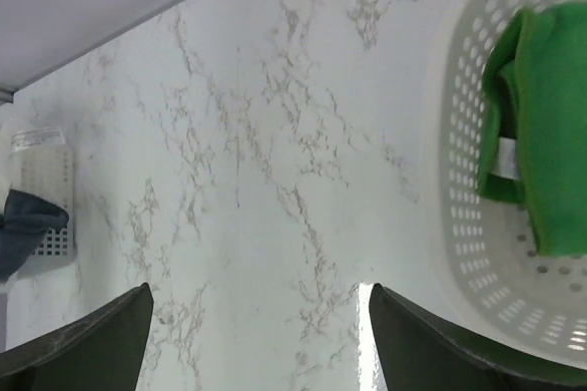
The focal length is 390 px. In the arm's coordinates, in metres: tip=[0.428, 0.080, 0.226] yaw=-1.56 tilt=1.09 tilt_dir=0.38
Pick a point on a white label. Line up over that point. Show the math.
White label: pixel (505, 167)
Going straight down, the gripper lands at: (407, 288)
Offset right in the picture ≈ 0.076 m
Offset up in the picture ≈ 0.080 m
Picture right, in the arm's axes = (cos(yaw), sin(yaw)) = (cos(-1.56), sin(-1.56)) = (0.011, -1.000)
Picture up, in the arm's axes = (-sin(yaw), cos(yaw)) = (1.000, 0.011)
Move = offset right × picture right + offset up × picture up = 0.076 × (0.011, -1.000) + 0.080 × (1.000, 0.011) = (0.081, -0.075) m
New position = tip + move = (0.428, 0.080) + (0.081, -0.075) = (0.509, 0.005) m
Length of the move = √(0.081² + (-0.075)²) = 0.110 m
Lined up already (within 0.02 m)? 0.110 ≥ 0.02, so no
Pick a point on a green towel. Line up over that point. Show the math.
Green towel: pixel (534, 77)
Going straight down, the gripper lands at: (407, 288)
Offset right in the picture ≈ 0.095 m
Offset up in the picture ≈ 0.130 m
Picture right, in the arm's axes = (cos(yaw), sin(yaw)) = (cos(-1.56), sin(-1.56)) = (0.011, -1.000)
Picture up, in the arm's axes = (-sin(yaw), cos(yaw)) = (1.000, 0.011)
Move = offset right × picture right + offset up × picture up = 0.095 × (0.011, -1.000) + 0.130 × (1.000, 0.011) = (0.131, -0.094) m
New position = tip + move = (0.428, 0.080) + (0.131, -0.094) = (0.559, -0.014) m
Length of the move = √(0.131² + (-0.094)²) = 0.161 m
Lined up already (within 0.02 m)? 0.161 ≥ 0.02, so no
